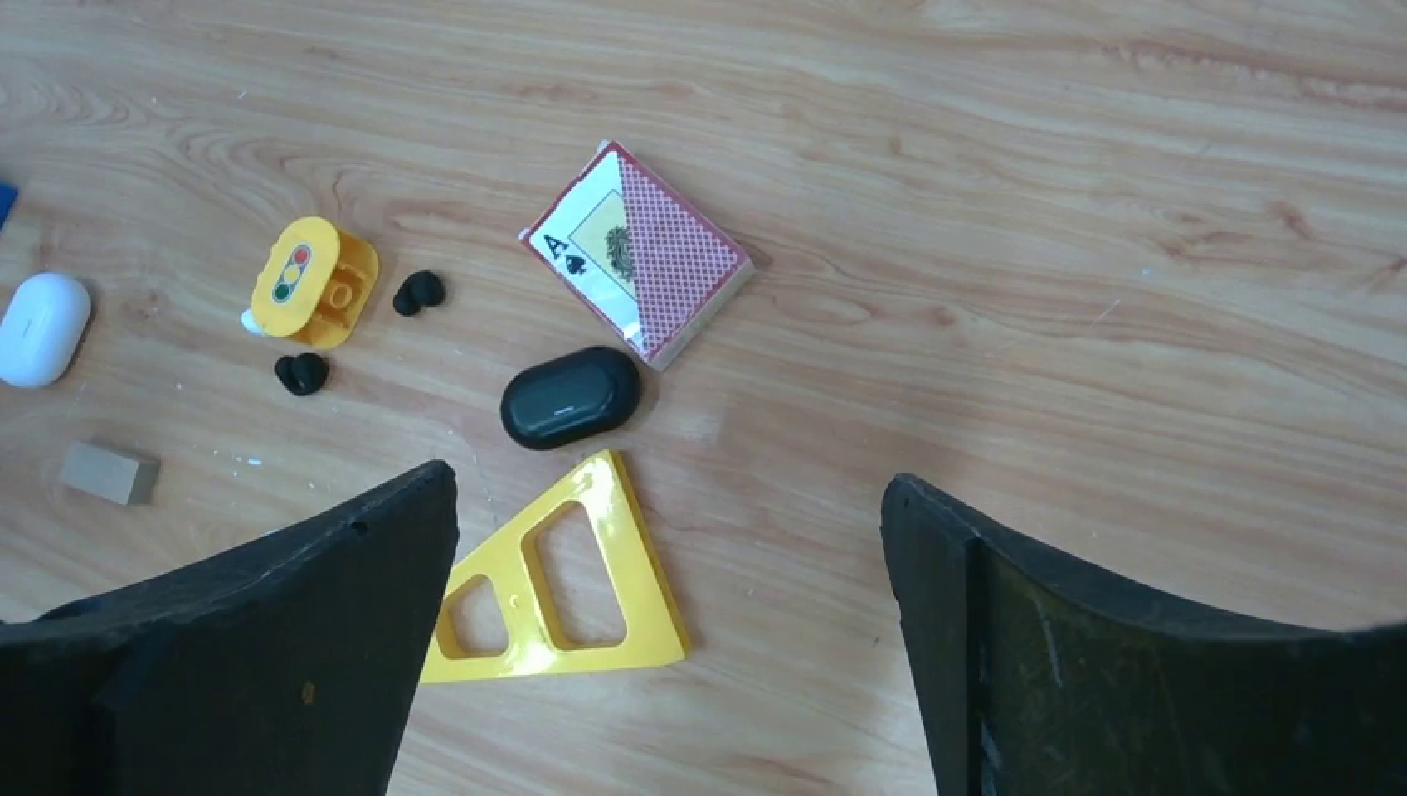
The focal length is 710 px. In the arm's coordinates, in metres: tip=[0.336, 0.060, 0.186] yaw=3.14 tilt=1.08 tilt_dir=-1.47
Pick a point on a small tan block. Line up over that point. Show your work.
Small tan block: at (110, 473)
Where the gripper would land: (763, 507)
Gap right in the picture ~ -0.350 m
Gap up in the picture ~ 0.021 m
Picture right, in the arm's axes = (cos(yaw), sin(yaw)) = (cos(3.14), sin(3.14)) = (-1.000, 0.002)
Picture up, in the arm's axes = (-sin(yaw), cos(yaw)) = (-0.002, -1.000)
Move = gap right * picture right + gap up * picture up = -0.350 * (-1.000, 0.002) + 0.021 * (-0.002, -1.000) = (0.350, -0.022) m
New position = tip + move = (0.336, 0.060) + (0.350, -0.022) = (0.686, 0.038) m
Length of the move = sqrt(0.350**2 + (-0.022)**2) = 0.351 m
Lined up already (within 0.02 m)? 0.351 >= 0.02, so no
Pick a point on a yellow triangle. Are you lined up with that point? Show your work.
Yellow triangle: at (540, 654)
Where the gripper would land: (763, 507)
Gap right in the picture ~ -0.097 m
Gap up in the picture ~ -0.062 m
Picture right, in the arm's axes = (cos(yaw), sin(yaw)) = (cos(3.14), sin(3.14)) = (-1.000, 0.002)
Picture up, in the arm's axes = (-sin(yaw), cos(yaw)) = (-0.002, -1.000)
Move = gap right * picture right + gap up * picture up = -0.097 * (-1.000, 0.002) + (-0.062) * (-0.002, -1.000) = (0.097, 0.062) m
New position = tip + move = (0.336, 0.060) + (0.097, 0.062) = (0.433, 0.122) m
Length of the move = sqrt(0.097**2 + 0.062**2) = 0.115 m
Lined up (within 0.02 m)? 0.115 >= 0.02, so no
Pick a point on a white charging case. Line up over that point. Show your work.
White charging case: at (50, 305)
Where the gripper would land: (763, 507)
Gap right in the picture ~ -0.392 m
Gap up in the picture ~ 0.115 m
Picture right, in the arm's axes = (cos(yaw), sin(yaw)) = (cos(3.14), sin(3.14)) = (-1.000, 0.002)
Picture up, in the arm's axes = (-sin(yaw), cos(yaw)) = (-0.002, -1.000)
Move = gap right * picture right + gap up * picture up = -0.392 * (-1.000, 0.002) + 0.115 * (-0.002, -1.000) = (0.392, -0.116) m
New position = tip + move = (0.336, 0.060) + (0.392, -0.116) = (0.728, -0.056) m
Length of the move = sqrt(0.392**2 + (-0.116)**2) = 0.409 m
Lined up already (within 0.02 m)? 0.409 >= 0.02, so no
